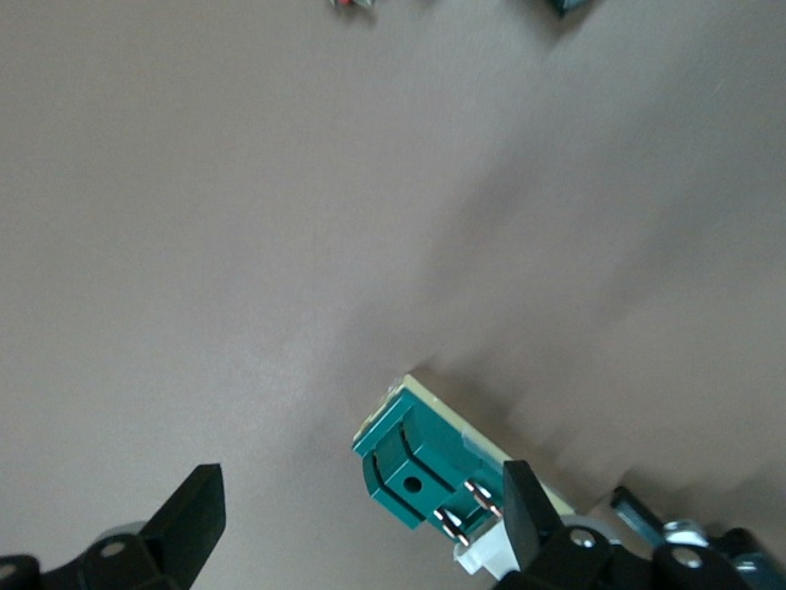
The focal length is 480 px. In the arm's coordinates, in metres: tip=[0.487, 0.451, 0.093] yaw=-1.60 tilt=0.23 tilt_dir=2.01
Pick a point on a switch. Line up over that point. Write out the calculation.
Switch: pixel (412, 461)
Spot straight below the gripper: (408, 375)
Offset right in the image ~ 0.009 m
Offset up in the image ~ -0.026 m
Image right, in the arm's axes = (cos(yaw), sin(yaw)) = (cos(-1.60), sin(-1.60)) = (-0.029, -1.000)
Image up, in the arm's axes = (-sin(yaw), cos(yaw)) = (1.000, -0.029)
Move = offset right * image right + offset up * image up = 0.009 * (-0.029, -1.000) + (-0.026) * (1.000, -0.029) = (-0.026, -0.008) m
New position = tip + move = (0.487, 0.451) + (-0.026, -0.008) = (0.461, 0.443) m
Length of the move = sqrt((-0.026)**2 + (-0.008)**2) = 0.027 m
Lined up to begin with (within 0.02 m)? 0.027 >= 0.02, so no
